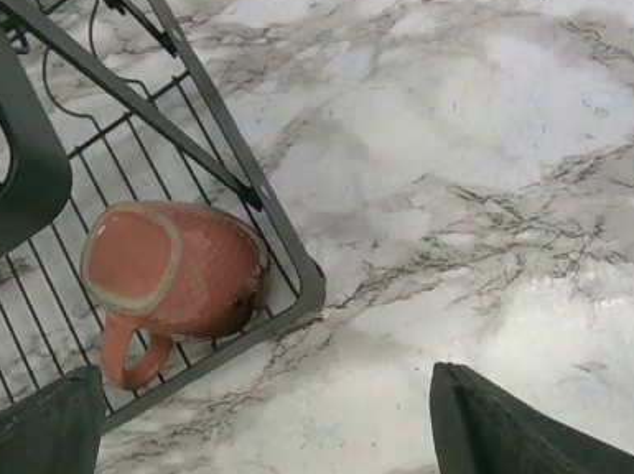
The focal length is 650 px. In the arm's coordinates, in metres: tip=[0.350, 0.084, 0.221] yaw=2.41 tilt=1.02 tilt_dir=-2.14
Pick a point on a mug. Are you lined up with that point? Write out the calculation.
Mug: pixel (175, 270)
Spot straight below the gripper: (386, 380)
Gap right in the picture ≈ -0.068 m
Gap up in the picture ≈ 0.044 m
Picture right, in the arm's axes = (cos(yaw), sin(yaw)) = (cos(2.41), sin(2.41)) = (-0.744, 0.668)
Picture up, in the arm's axes = (-sin(yaw), cos(yaw)) = (-0.668, -0.744)
Move = gap right × picture right + gap up × picture up = -0.068 × (-0.744, 0.668) + 0.044 × (-0.668, -0.744) = (0.021, -0.078) m
Target = tip + move = (0.350, 0.084) + (0.021, -0.078) = (0.371, 0.006) m
Length of the move = √(0.021² + (-0.078)²) = 0.081 m
Lined up (within 0.02 m)? 0.081 ≥ 0.02, so no
